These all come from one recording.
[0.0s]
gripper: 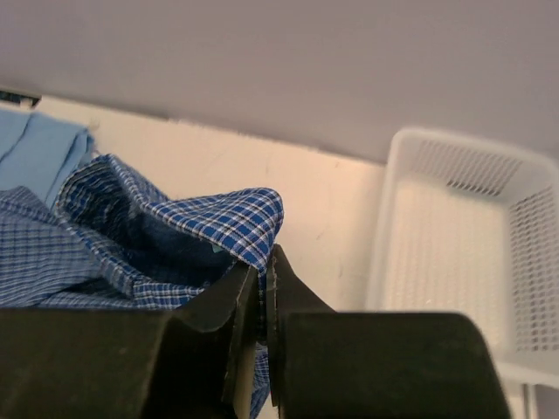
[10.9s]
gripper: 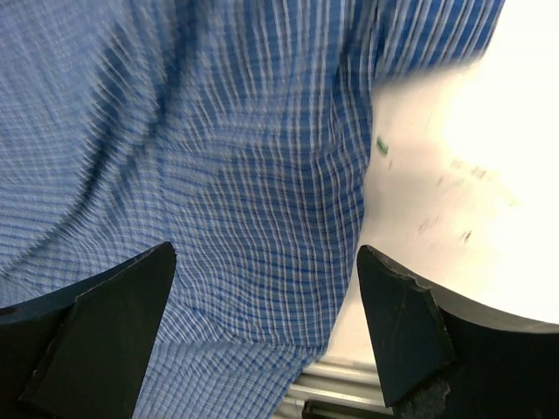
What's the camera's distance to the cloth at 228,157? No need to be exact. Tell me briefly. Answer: The camera is 0.19 metres from the cloth at 228,157.
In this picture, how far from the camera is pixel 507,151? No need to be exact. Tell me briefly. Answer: 0.15 metres from the camera.
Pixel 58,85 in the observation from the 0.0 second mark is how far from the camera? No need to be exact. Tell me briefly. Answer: Close to 0.72 metres.
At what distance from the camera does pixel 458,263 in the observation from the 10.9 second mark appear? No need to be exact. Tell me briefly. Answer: Pixel 458,263 in the observation from the 10.9 second mark sits about 0.18 metres away.
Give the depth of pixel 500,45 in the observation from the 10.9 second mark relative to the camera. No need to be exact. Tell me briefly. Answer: It's 0.13 metres away.
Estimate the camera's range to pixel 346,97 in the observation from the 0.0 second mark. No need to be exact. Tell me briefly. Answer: 0.56 metres.
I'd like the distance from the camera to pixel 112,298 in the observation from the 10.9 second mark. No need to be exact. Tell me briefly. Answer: About 0.09 metres.
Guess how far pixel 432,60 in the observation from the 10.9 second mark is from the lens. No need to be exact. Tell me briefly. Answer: Pixel 432,60 in the observation from the 10.9 second mark sits about 0.14 metres away.
